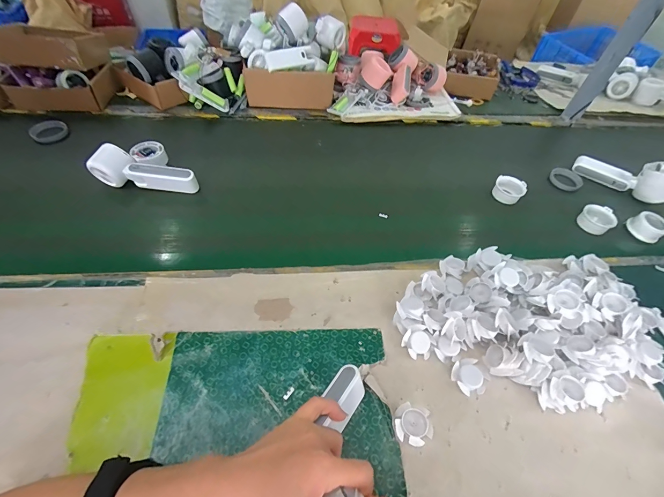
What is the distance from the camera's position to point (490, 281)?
0.430 m

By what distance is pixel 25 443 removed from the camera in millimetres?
310

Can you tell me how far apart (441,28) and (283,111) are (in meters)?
2.082

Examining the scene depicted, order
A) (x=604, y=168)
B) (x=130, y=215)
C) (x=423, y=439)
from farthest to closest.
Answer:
(x=604, y=168) > (x=130, y=215) > (x=423, y=439)

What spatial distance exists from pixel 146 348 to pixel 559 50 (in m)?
2.861

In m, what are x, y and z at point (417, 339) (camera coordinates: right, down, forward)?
(0.104, 0.112, 0.389)

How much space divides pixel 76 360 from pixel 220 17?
2420 mm

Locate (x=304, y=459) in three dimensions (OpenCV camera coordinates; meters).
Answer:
(-0.021, 0.160, 0.240)

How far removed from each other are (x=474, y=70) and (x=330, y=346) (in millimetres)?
820

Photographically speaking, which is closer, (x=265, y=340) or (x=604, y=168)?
(x=265, y=340)

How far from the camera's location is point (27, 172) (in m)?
0.646

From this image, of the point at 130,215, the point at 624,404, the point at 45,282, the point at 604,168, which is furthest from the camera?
the point at 604,168

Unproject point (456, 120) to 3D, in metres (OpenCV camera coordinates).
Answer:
(0.291, -0.301, 0.743)

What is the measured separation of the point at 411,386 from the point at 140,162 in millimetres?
544

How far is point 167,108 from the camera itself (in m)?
0.682

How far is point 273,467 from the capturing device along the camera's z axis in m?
0.235

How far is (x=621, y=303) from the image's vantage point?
1.354ft

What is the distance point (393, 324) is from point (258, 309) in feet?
0.581

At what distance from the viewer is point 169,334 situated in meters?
0.372

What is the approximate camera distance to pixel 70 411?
1.082ft

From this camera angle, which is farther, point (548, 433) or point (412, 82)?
point (412, 82)

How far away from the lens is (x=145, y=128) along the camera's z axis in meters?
0.678

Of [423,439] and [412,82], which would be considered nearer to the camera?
[423,439]
